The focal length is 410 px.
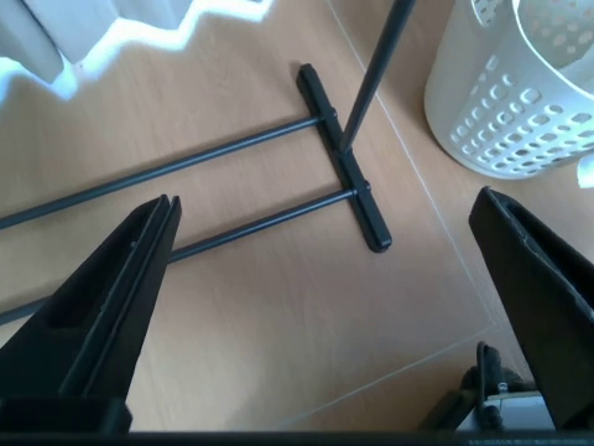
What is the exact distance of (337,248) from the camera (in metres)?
0.754

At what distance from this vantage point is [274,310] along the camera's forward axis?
2.347 feet

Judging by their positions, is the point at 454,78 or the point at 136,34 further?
the point at 136,34

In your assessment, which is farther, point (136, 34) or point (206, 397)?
point (136, 34)

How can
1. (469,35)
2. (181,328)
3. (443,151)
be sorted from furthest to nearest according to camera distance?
1. (443,151)
2. (181,328)
3. (469,35)

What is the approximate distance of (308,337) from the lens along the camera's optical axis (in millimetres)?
707

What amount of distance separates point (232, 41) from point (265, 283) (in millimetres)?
520

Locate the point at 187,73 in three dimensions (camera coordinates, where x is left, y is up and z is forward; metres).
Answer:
(0.226, 0.308, 0.832)

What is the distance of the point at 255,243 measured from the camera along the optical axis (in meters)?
0.745

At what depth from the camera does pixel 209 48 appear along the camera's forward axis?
85.3 centimetres

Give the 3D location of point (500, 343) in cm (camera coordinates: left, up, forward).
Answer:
(-36.6, -21.7, 72.6)

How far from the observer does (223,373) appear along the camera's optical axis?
681 mm

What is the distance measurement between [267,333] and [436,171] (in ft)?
1.492

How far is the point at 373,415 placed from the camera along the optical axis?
681 millimetres

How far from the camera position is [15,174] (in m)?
0.747

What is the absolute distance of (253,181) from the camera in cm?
77.8

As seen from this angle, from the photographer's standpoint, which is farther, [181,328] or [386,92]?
[386,92]

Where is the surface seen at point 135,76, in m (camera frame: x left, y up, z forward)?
(0.330, 0.300, 0.821)

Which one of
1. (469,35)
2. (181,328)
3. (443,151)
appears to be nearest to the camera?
(469,35)

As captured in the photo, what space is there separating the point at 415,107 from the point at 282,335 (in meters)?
0.535

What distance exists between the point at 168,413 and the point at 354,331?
0.339 metres

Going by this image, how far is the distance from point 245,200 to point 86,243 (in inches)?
11.67

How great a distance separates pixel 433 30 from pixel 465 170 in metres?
0.340
